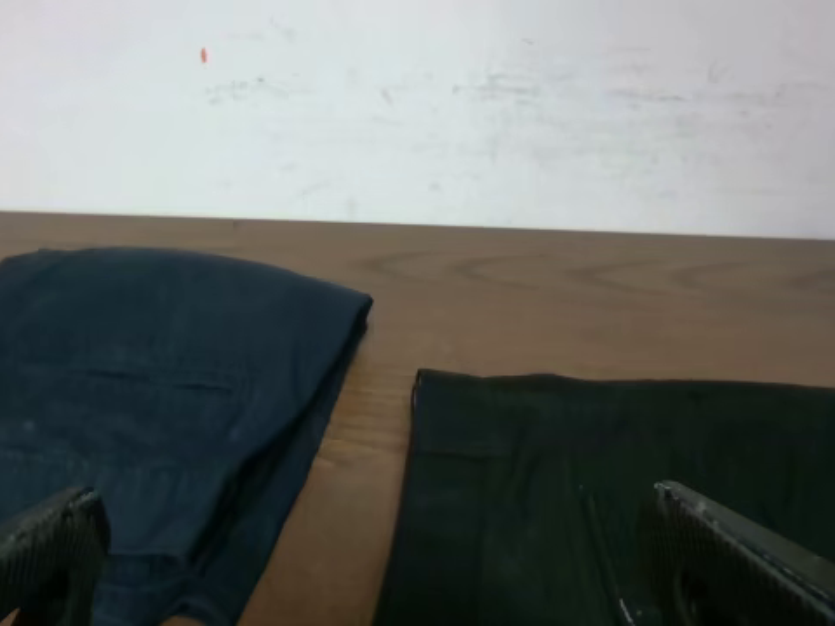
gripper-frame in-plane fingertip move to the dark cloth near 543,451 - Right by 9.4 cm, down by 13.7 cm.
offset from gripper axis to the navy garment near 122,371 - Left by 14.4 cm, down by 9.7 cm.
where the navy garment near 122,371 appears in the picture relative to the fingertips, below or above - Above.
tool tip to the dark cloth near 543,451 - 24.6 cm.
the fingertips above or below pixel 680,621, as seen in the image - Above.
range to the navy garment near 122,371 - 31.8 cm.
